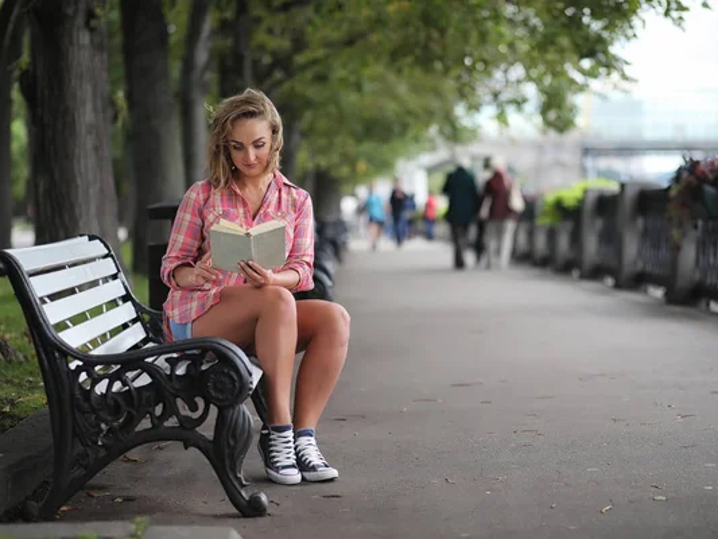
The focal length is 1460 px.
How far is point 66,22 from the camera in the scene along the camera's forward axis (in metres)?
11.5

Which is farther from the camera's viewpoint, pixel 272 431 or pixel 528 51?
pixel 528 51

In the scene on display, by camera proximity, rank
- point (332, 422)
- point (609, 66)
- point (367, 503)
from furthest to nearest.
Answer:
point (609, 66), point (332, 422), point (367, 503)

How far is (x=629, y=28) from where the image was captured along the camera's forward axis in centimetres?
1547

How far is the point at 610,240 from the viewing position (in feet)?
69.1

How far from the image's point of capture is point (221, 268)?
17.9ft

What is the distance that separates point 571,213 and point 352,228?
49.6 m

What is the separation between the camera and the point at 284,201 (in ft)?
19.5

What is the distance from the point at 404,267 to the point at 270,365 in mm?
22628

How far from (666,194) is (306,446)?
38.0ft

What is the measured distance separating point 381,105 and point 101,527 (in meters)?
31.5

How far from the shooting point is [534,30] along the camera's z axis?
2103 cm

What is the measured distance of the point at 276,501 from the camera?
5.36 metres

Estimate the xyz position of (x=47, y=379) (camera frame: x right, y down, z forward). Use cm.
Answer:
(-108, 38, 509)

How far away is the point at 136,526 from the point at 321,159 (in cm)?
4449

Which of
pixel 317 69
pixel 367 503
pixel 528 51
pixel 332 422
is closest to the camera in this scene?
pixel 367 503

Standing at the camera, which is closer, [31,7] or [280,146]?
[280,146]

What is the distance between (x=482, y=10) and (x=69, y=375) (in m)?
14.3

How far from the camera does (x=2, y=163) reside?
22.8 m

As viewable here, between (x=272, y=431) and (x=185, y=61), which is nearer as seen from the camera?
(x=272, y=431)

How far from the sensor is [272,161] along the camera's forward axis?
586 cm

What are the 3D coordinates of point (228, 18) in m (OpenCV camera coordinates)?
(-2.13, -4.09, 23.75)

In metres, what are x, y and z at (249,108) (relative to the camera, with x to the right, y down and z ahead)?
(-0.43, -0.63, 5.74)
